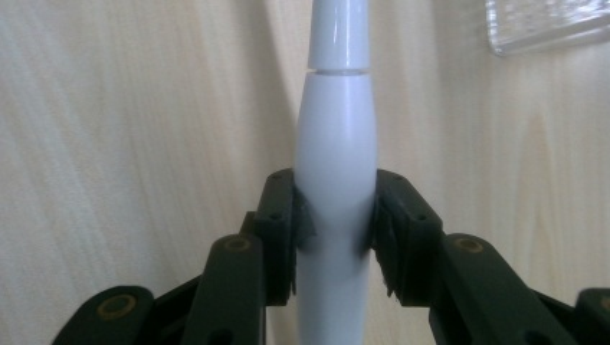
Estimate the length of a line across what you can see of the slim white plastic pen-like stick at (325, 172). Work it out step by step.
Physical span ≈ 2.2 cm
Endpoints: (295, 172), (376, 172)
Apparent span = 376 - 295 = 81 px
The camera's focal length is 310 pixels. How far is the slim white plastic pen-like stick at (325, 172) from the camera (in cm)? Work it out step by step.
Depth = focal length * physical span / apparent span = 310 * 2.2 / 81 = 8.4 cm
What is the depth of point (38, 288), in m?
0.129
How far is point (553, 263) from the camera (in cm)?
17.2
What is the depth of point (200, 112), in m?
0.127
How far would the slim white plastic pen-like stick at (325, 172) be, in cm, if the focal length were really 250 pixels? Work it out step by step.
Depth = focal length * physical span / apparent span = 250 * 2.2 / 81 = 6.8 cm
